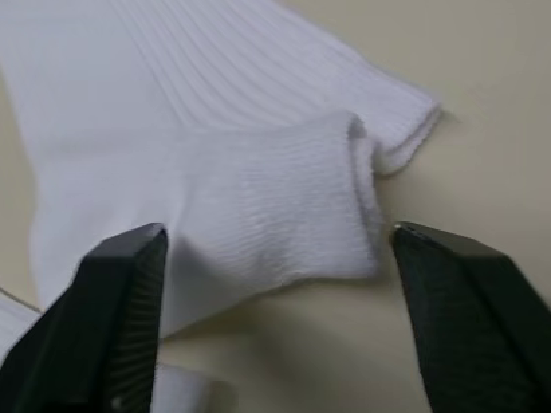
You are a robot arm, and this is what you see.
Input: Which one's nearer, the point at <47, 73> or the point at <111, 154>?
A: the point at <111, 154>
B: the point at <47, 73>
Output: A: the point at <111, 154>
Input: Could you figure out which of the point at <544, 318> and the point at <248, 121> is farther away?
A: the point at <544, 318>
B: the point at <248, 121>
Output: B: the point at <248, 121>
Input: How far from the point at <172, 94> is the point at <138, 107>?
Output: 1.0 centimeters
Input: Can you tell how far the point at <138, 107> is from the camera?
A: 14.1 centimeters
B: 21.6 centimeters
Output: A: 14.1 centimeters
Input: How far away does the point at <8, 220> sit from the point where this was shot?
A: 14.3 centimeters
B: 23.4 centimeters
Output: A: 14.3 centimeters
Input: What distance separates the point at <111, 154> from the point at <248, 121>?
A: 6.0 centimeters
B: 3.7 centimeters
Output: B: 3.7 centimeters
Input: For this image, determine the depth of the point at <172, 94>.
A: 77.4 centimeters
B: 43.8 centimeters
C: 14.0 centimeters
D: 24.8 centimeters
Output: C: 14.0 centimeters
